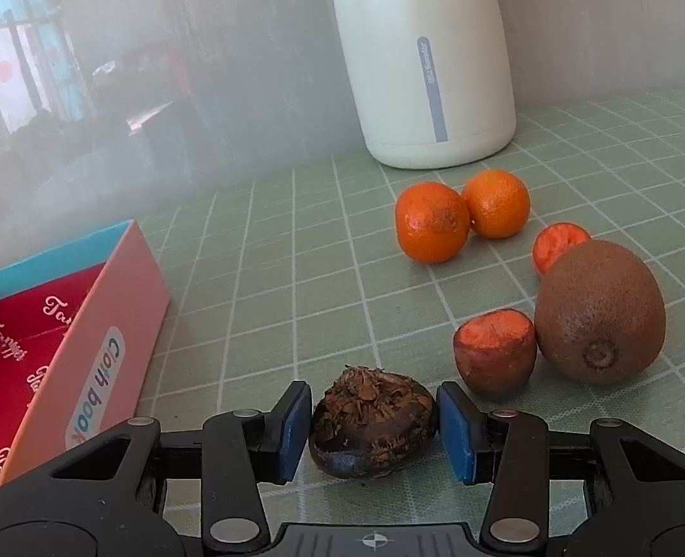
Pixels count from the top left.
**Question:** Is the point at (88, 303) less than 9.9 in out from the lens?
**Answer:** yes

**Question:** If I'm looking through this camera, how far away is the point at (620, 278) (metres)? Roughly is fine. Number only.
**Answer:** 0.14

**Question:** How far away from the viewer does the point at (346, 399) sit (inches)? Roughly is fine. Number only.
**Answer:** 5

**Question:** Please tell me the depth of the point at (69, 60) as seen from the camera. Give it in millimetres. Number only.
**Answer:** 384

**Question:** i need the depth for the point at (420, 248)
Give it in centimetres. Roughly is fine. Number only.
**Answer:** 23

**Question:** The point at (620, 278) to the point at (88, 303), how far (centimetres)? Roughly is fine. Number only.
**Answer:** 21

